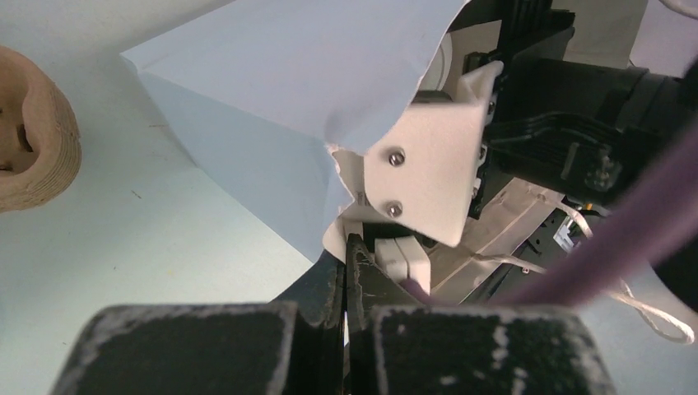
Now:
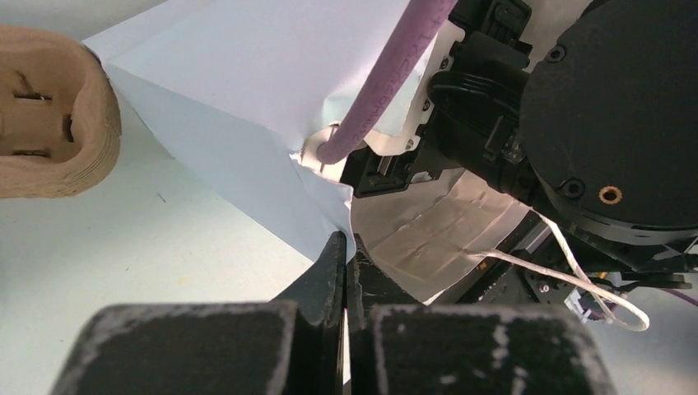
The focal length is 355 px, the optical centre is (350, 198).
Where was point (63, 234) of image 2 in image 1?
[44, 243]
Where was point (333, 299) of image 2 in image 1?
on the gripper
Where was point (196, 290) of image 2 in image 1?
[185, 279]
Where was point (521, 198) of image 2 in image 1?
moved
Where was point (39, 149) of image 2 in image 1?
[1, 164]
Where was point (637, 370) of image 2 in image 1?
[629, 294]
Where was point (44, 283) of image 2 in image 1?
[35, 292]
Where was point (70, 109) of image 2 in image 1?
[21, 118]
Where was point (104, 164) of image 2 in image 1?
[66, 168]
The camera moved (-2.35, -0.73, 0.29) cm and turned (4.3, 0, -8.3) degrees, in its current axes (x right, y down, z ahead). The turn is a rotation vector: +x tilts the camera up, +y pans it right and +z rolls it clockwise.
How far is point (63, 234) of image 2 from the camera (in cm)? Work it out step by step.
In image 1: (44, 243)
Lens distortion: small
Corrected for the turn = (44, 243) rotated by (-4.3, 0, 8.3) degrees = (36, 225)
Shift in x = 36 − 63 = -27 px
Pixels from centre = 36 − 350 = -314 px
Depth = (focal length × move right − pixels from centre × move ahead) / shift = (355 × (-2.35) − (-314) × 0.29) / (-27) = (-834.25 − (-91.06)) / (-27) = -743.19 / (-27) = 27.5 cm
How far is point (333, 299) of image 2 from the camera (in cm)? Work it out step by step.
In image 1: it moves with the camera, so can't triangulate
Depth by eye ≈ 8.1 cm
